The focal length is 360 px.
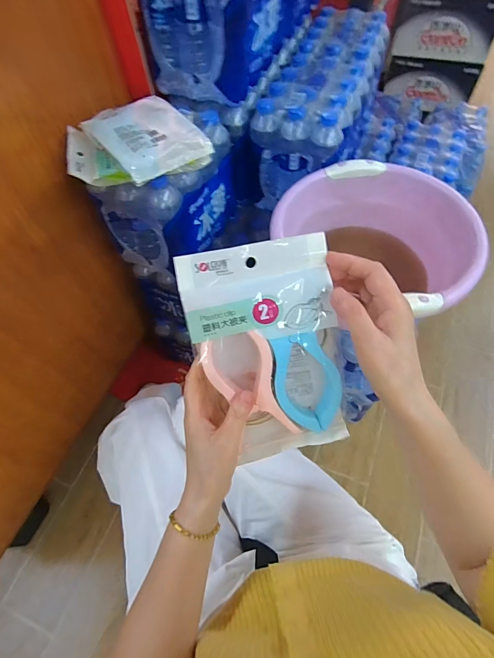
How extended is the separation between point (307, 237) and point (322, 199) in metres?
0.418

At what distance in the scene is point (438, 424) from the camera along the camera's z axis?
30.5cm

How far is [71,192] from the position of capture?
657mm

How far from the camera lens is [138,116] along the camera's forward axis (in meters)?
0.565

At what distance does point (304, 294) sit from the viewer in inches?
12.57

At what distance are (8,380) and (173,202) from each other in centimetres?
46.3

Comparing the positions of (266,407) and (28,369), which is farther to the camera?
(28,369)

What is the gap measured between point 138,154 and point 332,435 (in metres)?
0.471

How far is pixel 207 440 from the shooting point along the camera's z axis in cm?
33.3

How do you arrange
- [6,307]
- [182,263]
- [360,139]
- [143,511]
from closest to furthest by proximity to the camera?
1. [182,263]
2. [143,511]
3. [6,307]
4. [360,139]

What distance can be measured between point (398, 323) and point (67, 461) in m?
1.029

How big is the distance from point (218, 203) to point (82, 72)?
30.4 cm

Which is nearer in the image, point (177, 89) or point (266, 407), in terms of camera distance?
point (266, 407)

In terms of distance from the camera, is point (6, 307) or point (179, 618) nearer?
point (179, 618)

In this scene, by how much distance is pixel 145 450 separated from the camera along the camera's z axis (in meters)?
0.559

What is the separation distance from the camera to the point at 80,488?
100.3 cm

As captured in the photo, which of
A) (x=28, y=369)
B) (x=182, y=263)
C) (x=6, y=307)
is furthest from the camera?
(x=28, y=369)

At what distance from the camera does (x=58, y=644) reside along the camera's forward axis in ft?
2.772

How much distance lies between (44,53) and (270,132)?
1.259ft

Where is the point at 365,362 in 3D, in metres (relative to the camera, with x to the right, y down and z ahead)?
(0.097, 0.028, 0.293)

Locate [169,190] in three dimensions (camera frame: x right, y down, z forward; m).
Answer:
(-0.130, -0.233, 0.600)

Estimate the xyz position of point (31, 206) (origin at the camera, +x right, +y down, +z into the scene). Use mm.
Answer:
(-362, -205, 598)

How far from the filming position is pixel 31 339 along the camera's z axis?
0.692 metres
